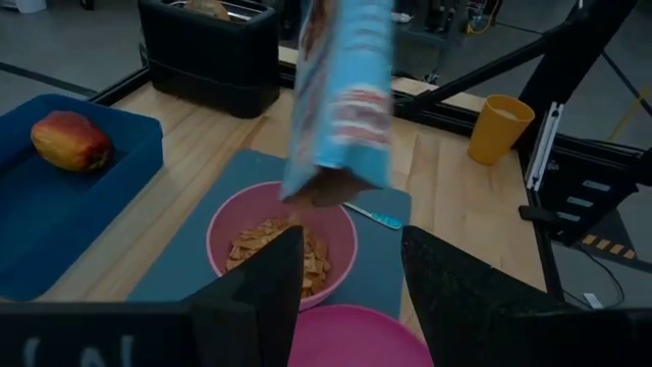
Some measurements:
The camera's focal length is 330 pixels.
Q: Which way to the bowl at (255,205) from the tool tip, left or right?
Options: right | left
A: left
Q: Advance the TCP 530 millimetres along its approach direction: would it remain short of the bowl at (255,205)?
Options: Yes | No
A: No
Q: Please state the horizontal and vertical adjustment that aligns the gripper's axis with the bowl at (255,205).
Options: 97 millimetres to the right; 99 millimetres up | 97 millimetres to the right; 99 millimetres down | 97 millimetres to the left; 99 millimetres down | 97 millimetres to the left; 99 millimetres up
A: 97 millimetres to the left; 99 millimetres down
